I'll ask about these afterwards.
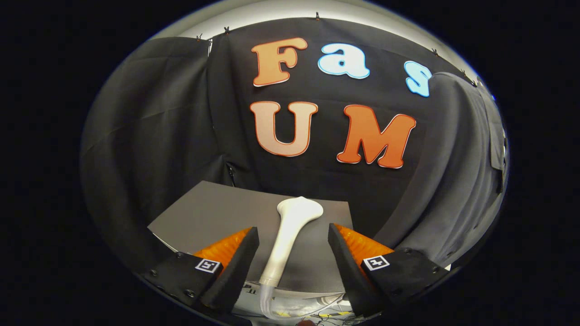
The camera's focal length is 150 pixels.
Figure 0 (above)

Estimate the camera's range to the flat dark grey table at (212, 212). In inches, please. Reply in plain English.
14.9 inches or so.
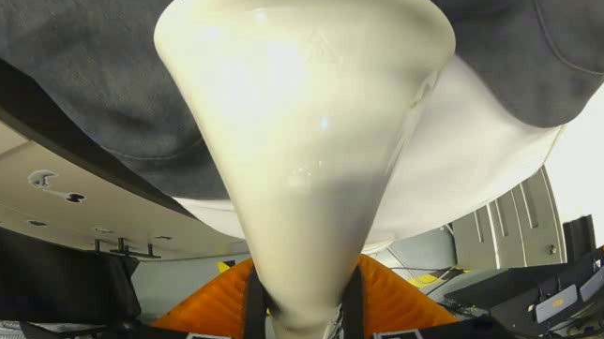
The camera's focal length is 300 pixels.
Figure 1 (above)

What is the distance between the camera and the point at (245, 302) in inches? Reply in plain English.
Roughly 4.0 inches.
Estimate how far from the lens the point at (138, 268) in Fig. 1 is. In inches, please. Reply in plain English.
Somewhere near 45.5 inches.
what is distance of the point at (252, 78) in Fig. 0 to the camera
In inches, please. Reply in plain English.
About 25.0 inches from the camera.
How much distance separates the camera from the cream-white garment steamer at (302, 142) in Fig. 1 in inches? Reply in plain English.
The cream-white garment steamer at (302, 142) in Fig. 1 sits about 3.4 inches away.
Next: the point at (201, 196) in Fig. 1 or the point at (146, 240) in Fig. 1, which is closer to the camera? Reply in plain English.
Pretty sure it's the point at (201, 196) in Fig. 1.
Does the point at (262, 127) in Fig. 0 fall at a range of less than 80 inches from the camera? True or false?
True
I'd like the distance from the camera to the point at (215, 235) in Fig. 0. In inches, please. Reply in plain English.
The camera is 11.8 inches from the point at (215, 235) in Fig. 0.
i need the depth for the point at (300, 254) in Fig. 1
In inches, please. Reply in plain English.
Its depth is about 4.0 inches.
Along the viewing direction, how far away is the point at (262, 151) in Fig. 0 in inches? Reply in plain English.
Looks like 34.4 inches.
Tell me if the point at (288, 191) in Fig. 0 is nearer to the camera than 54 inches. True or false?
True
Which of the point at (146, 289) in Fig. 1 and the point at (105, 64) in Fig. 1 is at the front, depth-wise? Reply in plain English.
The point at (105, 64) in Fig. 1, I think.
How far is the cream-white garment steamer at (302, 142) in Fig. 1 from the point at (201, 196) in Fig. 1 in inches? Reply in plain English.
Around 6.7 inches.
